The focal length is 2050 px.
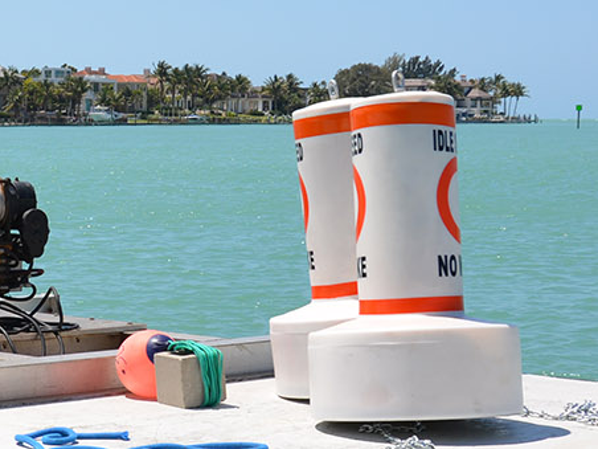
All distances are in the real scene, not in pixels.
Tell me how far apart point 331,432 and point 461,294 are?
66 centimetres

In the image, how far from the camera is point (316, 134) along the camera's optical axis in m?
7.50

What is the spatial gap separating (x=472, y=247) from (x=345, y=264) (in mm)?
25163

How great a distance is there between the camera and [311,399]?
7.27m

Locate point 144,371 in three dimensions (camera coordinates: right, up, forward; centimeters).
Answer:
(-61, -59, 824)

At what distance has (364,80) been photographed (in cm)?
797

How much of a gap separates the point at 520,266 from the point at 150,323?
9369mm

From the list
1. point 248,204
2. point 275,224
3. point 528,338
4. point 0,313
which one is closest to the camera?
point 0,313

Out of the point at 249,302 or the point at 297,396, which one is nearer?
the point at 297,396

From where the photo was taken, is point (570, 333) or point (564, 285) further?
point (564, 285)

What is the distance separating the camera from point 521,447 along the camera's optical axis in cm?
708

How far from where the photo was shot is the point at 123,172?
71669mm

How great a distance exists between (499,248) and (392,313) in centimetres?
2524

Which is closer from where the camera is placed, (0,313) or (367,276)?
(367,276)

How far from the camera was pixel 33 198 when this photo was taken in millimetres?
9468

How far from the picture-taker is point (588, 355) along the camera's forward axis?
672 inches

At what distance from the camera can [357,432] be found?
718cm

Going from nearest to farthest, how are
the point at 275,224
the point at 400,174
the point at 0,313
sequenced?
the point at 400,174 → the point at 0,313 → the point at 275,224

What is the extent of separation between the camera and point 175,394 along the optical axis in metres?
8.03

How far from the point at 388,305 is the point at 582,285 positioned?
17.6 metres

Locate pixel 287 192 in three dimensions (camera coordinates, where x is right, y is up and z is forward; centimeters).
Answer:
(-30, 82, 5378)

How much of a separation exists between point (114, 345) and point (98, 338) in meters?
0.16

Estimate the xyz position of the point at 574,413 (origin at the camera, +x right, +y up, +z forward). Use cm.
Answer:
(100, -70, 785)
